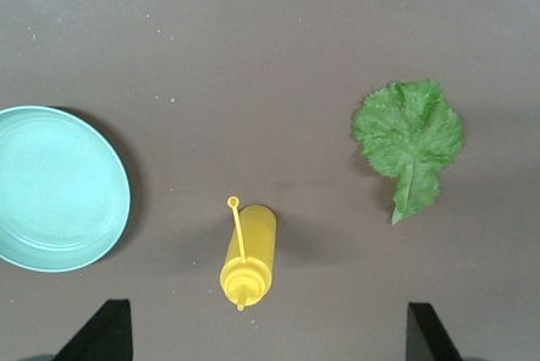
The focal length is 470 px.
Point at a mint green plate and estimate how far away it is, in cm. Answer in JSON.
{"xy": [42, 186], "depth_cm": 55.3}
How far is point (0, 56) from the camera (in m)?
0.524
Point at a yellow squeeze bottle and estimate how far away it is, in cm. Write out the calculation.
Location: (249, 257)
Edges: (226, 252), (274, 257)
Span in the image = √((274 - 226)² + (257 - 252)²) = 48 px
Actual span ≈ 4.7 cm
Distance from the camera = focal length × actual span / span in the image = 470 × 4.7 / 48 = 46.0 cm
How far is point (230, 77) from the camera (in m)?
0.532
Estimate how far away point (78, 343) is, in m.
0.122
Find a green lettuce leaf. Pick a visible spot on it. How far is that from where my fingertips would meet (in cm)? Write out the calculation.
Where the fingertips would meet: pixel (273, 313), depth ≈ 16.4 cm
Green lettuce leaf: pixel (407, 137), depth ≈ 53.9 cm
Ahead = object depth - fingertip depth = 53.9 - 16.4 = 37.5 cm
Right of the fingertips ≈ 12.8 cm
Down from the fingertips ≈ -6.4 cm
Distance = √(ahead² + right² + down²) = √(37.5² + 12.8² + (-6.4)²) = 40.1 cm
